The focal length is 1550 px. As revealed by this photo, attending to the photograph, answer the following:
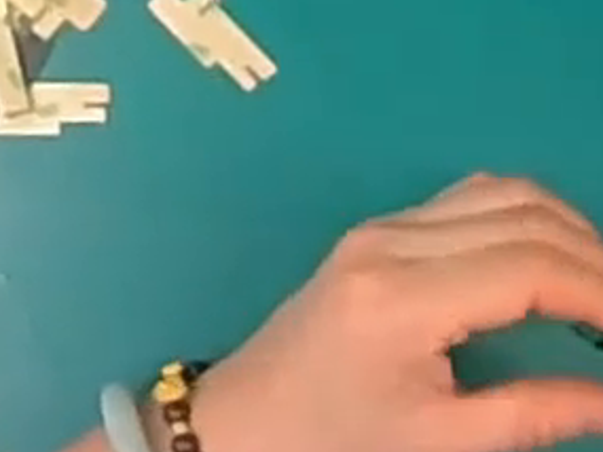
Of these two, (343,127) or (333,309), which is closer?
(333,309)

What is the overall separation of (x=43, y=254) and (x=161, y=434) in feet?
0.278

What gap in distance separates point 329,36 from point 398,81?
0.086 feet

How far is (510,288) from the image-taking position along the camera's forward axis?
38.0 centimetres

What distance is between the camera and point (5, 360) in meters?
0.474

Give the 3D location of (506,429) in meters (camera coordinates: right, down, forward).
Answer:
(0.053, 0.052, 0.395)

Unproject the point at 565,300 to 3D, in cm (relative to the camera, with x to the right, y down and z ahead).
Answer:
(6.6, 1.9, 38.2)

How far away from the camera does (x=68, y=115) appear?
0.474m

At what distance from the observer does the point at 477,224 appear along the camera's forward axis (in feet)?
1.302

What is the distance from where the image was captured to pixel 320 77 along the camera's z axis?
48.1cm

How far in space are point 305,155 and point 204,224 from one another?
3.8 centimetres

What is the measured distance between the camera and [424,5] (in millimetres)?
488

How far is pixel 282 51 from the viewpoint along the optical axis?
478 millimetres

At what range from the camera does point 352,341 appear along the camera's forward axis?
1.259 ft

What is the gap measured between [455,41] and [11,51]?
5.32 inches

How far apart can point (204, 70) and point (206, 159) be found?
0.027m

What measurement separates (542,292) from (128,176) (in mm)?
151

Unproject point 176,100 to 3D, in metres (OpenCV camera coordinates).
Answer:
(-0.037, -0.038, 0.476)

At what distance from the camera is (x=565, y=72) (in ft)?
1.630

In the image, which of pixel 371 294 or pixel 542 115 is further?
pixel 542 115
